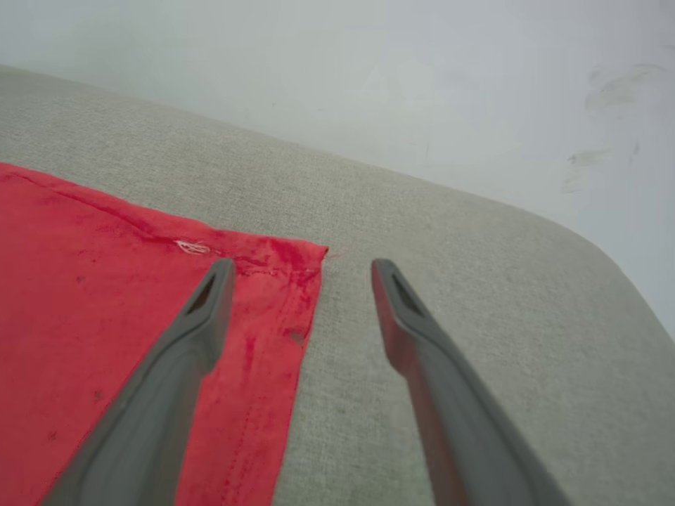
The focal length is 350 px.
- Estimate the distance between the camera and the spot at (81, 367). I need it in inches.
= 5.1
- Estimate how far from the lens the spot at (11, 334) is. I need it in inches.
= 5.1
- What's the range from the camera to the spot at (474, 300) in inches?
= 9.1
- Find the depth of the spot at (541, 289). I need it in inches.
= 10.5
